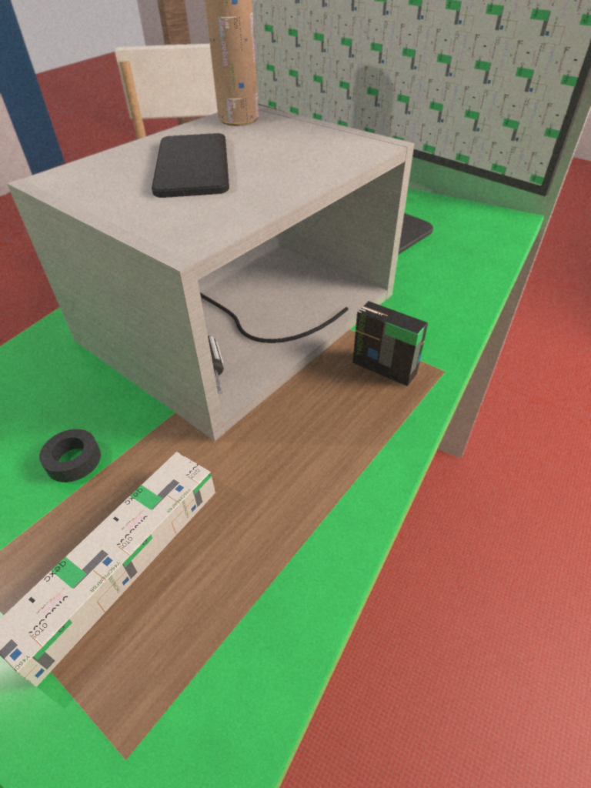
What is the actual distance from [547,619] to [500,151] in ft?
3.21

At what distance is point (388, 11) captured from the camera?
644 millimetres

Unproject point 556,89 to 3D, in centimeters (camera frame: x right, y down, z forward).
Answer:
(29.7, -34.5, 55.9)

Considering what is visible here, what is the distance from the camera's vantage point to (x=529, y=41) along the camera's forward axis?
55.3 centimetres

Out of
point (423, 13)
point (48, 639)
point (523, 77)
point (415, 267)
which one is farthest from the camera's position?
point (415, 267)

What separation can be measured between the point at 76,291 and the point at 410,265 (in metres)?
0.50

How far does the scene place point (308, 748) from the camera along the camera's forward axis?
0.93m

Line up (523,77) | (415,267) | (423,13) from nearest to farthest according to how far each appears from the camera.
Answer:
1. (523,77)
2. (423,13)
3. (415,267)

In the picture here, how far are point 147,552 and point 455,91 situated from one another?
66.1cm

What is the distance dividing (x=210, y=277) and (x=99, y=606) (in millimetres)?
488

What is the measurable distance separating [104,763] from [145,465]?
253mm

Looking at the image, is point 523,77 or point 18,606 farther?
point 523,77

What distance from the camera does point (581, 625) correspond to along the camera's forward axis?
1.08 meters

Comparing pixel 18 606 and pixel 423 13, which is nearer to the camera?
pixel 18 606

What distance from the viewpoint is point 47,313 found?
193.0 centimetres

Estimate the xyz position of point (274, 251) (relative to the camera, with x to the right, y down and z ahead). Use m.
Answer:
(-0.034, -0.229, 0.791)

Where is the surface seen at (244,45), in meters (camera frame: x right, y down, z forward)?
(-0.059, -0.405, 0.572)

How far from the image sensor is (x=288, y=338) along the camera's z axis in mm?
627

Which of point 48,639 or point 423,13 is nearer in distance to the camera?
point 48,639

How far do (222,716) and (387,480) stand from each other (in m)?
0.25

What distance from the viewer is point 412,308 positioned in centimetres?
70.3

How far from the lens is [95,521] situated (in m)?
0.47

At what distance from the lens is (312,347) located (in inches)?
24.48
